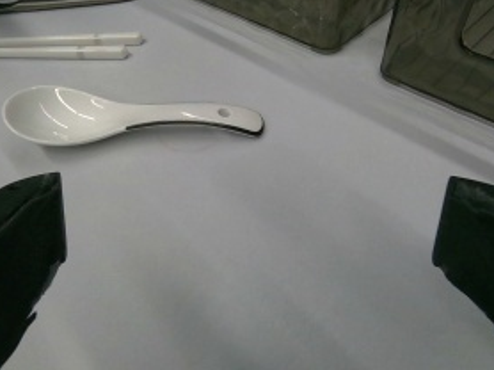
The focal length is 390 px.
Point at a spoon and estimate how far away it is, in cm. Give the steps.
Pixel: (54, 116)
Edges: (4, 115), (258, 115)
Apparent size = 258 - 4 = 254 px
Physical size: about 13.1 cm
Distance from the camera = focal length * physical size / apparent size = 390 * 13.1 / 254 = 20.1 cm
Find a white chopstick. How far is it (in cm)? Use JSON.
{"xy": [103, 52], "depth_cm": 25.8}
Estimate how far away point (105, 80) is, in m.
0.244
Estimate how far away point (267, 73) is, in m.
0.223
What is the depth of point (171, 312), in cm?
14.1
